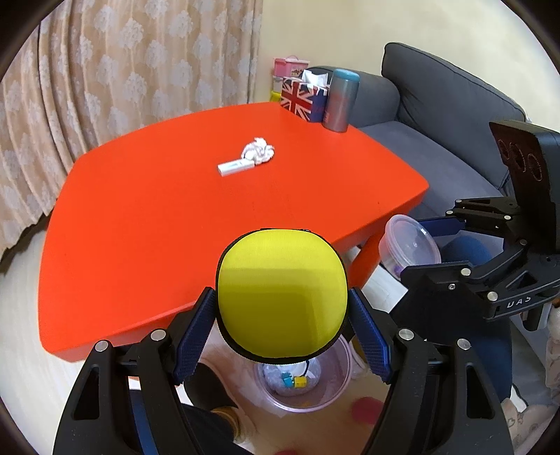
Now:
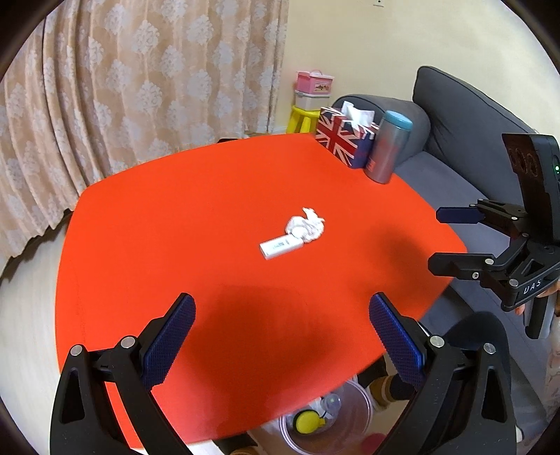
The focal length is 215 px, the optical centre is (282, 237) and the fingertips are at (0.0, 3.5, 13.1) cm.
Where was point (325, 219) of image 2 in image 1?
[275, 148]
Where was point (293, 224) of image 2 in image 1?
[246, 149]
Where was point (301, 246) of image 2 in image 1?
[253, 166]
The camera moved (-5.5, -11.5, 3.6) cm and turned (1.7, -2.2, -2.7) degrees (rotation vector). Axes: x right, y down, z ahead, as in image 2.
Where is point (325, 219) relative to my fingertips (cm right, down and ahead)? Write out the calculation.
In image 1: (275, 148)
Lens distortion: small
Corrected for the turn = (275, 148) rotated by (-1.7, 2.2, 2.7) degrees = (287, 155)
Parallax in y = 155 - 219 = -64 px
Pixels from centre = 155 - 237 = -82 px
Depth = (focal length * move down - pixels from centre * move ahead) / parallax = (215 * (-11.5) - (-82) * 3.6) / (-64) = (-2472.5 - (-295.2)) / (-64) = -2177.3 / (-64) = 34.0 cm
Right of the camera = (x - centre x) * depth / focal length = (325 - 282) * 34.0 / 215 = 6.8 cm
Down from the camera = (y - centre y) * depth / focal length = (219 - 237) * 34.0 / 215 = -2.8 cm
From the fingertips = (right, down, depth) - fingertips = (6.8, -2.8, 34.0) - (0.0, 3.5, 13.1) = (6.8, -6.3, 20.9) cm
Is that point where the fingertips would close? no
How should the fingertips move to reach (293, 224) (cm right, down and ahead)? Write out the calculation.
In image 1: (246, 149)
Lens distortion: too large to triangulate
Depth ~ 29.0 cm
Right of the camera = (x - centre x) * depth / focal length = (293 - 282) * 29.0 / 215 = 1.5 cm
Down from the camera = (y - centre y) * depth / focal length = (224 - 237) * 29.0 / 215 = -1.8 cm
From the fingertips = (right, down, depth) - fingertips = (1.5, -1.8, 29.0) - (0.0, 3.5, 13.1) = (1.5, -5.3, 15.9) cm
Is that point where the fingertips would close? no
